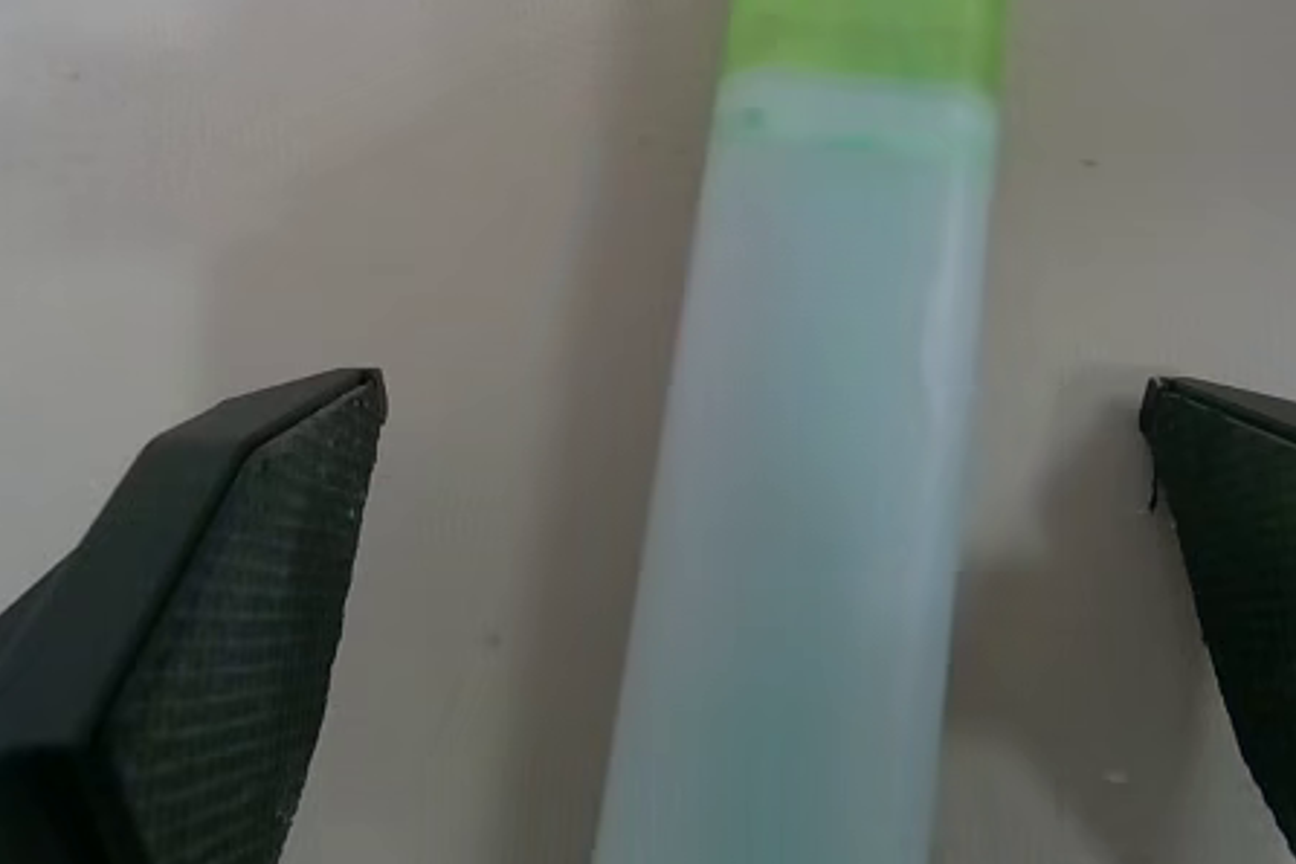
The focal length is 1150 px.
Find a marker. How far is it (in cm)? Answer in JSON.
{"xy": [824, 517], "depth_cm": 8.5}
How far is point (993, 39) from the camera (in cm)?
9.4
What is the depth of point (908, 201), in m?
0.09
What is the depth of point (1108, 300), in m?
0.10
